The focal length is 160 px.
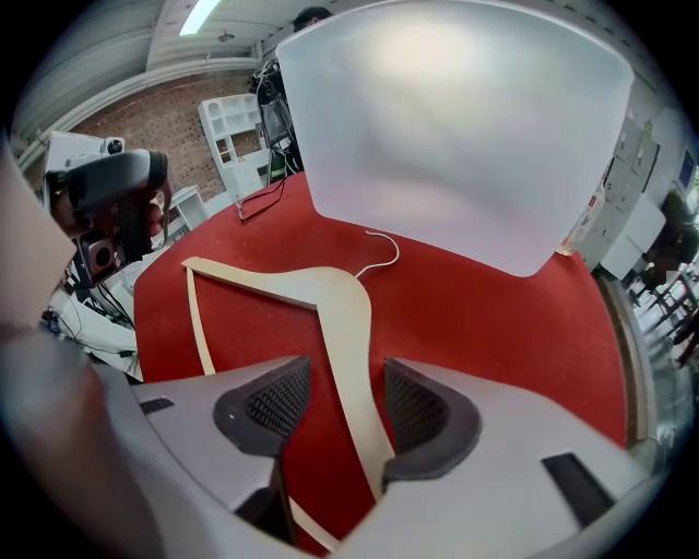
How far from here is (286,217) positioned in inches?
10.28

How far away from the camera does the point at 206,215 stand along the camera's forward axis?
1.965 m

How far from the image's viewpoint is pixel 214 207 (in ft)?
7.748

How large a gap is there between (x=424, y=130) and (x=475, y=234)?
96 mm

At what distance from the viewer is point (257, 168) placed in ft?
7.613

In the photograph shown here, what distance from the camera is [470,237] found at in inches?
5.05

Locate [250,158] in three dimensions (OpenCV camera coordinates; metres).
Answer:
(-1.665, -2.044, 2.293)

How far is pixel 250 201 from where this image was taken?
0.362 metres

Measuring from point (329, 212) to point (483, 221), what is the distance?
0.183 meters

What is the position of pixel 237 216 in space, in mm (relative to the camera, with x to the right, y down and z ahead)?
(-233, -126, 307)

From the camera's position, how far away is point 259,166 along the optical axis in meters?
2.300

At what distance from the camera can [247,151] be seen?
235.4 centimetres

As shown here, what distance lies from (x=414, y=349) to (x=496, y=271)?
0.127 metres

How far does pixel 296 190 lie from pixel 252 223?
14.2cm

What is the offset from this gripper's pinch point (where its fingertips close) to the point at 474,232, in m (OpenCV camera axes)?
(0.121, -0.091, 0.015)

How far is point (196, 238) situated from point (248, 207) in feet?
0.443

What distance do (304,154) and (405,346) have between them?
22.4 cm

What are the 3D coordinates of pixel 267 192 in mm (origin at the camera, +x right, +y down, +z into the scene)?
(-207, -218, 384)

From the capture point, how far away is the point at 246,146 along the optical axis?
2.298m
